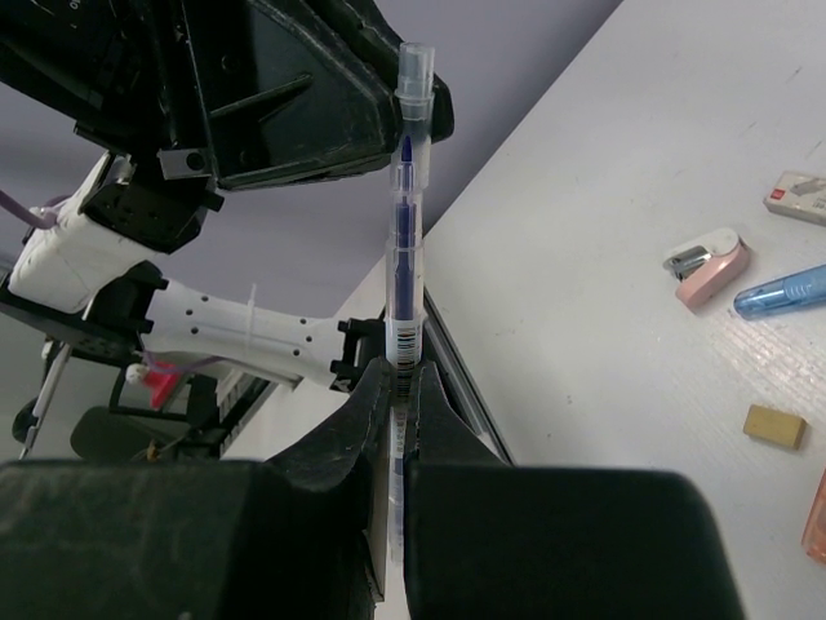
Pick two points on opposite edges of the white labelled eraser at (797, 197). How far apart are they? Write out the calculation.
Actual size ≈ 3.6 cm
Endpoints: (793, 218), (802, 173)
Size in the image = √((802 − 793)² + (218 − 173)²) = 46 px
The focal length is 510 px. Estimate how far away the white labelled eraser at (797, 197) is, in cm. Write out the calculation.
Depth = focal length × actual size ÷ size in the image = 510 × 3.6 ÷ 46 = 39.9 cm
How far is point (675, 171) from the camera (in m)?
0.504
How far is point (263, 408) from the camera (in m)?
0.966
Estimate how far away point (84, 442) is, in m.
2.472
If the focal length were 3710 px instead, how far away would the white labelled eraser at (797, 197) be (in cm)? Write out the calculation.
Depth = focal length × actual size ÷ size in the image = 3710 × 3.6 ÷ 46 = 290.3 cm
